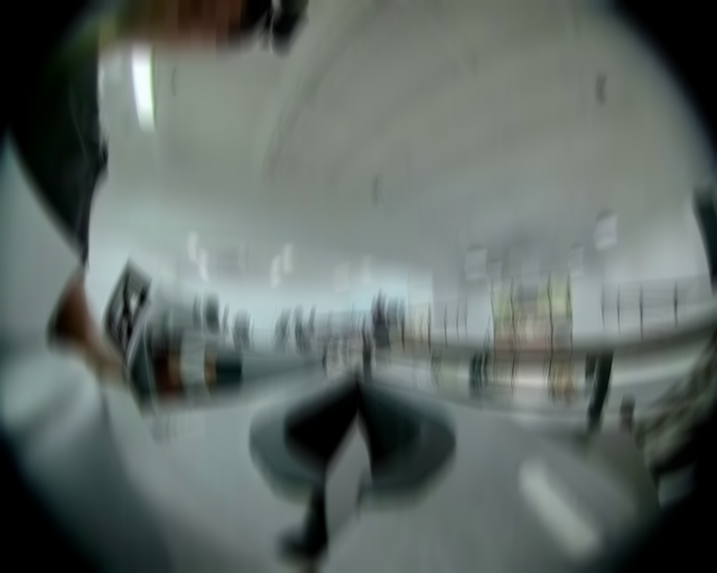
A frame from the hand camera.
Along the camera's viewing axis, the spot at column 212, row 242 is 1.84 meters out.
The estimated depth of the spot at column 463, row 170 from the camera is 2.54 meters.
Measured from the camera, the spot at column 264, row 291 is 6.03 meters away.
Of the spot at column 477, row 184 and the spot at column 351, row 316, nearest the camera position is the spot at column 477, row 184.
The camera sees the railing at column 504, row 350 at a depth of 0.58 meters.
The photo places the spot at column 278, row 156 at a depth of 1.92 meters.
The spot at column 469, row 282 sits 6.39 meters from the camera.
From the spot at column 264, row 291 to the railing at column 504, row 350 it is 6.95 meters.
